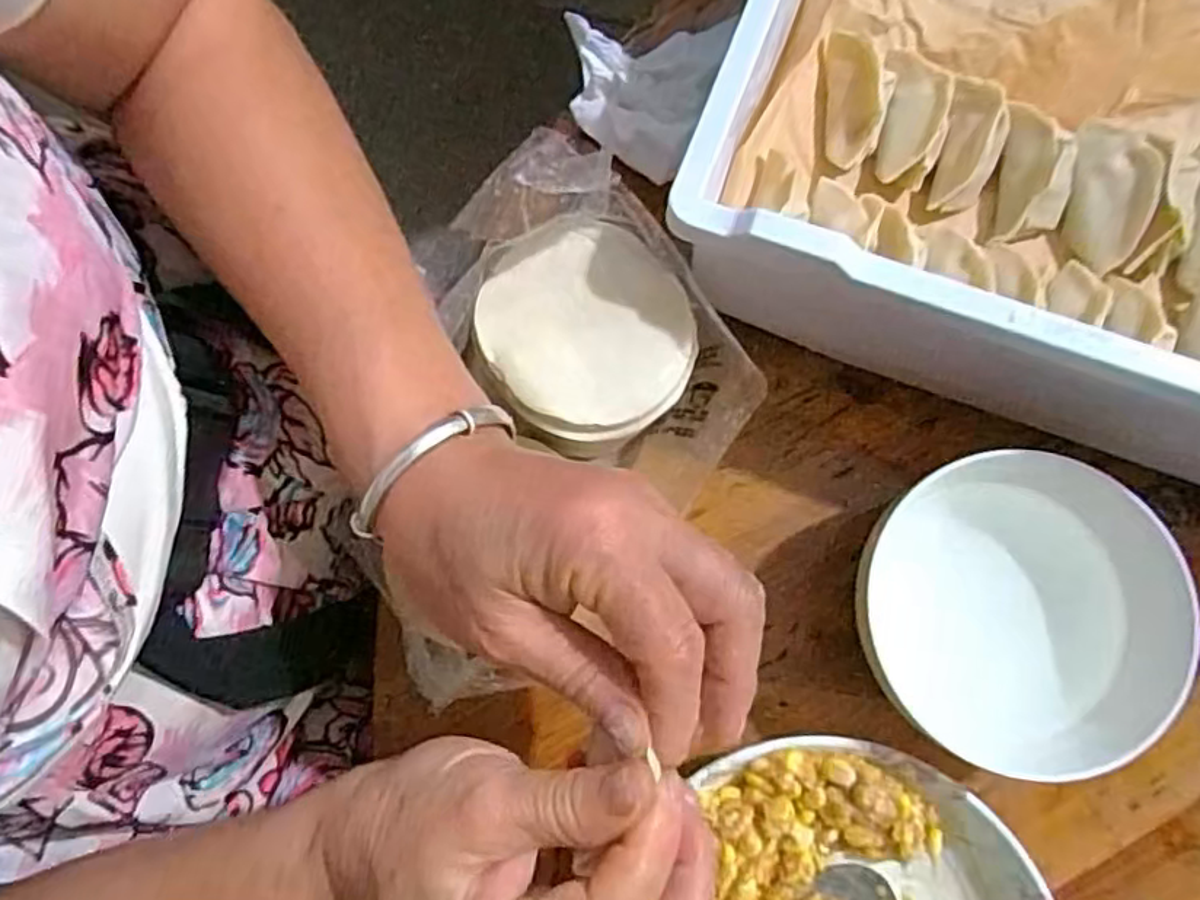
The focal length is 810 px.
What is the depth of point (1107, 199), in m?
0.357
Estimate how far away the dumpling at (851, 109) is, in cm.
38.1
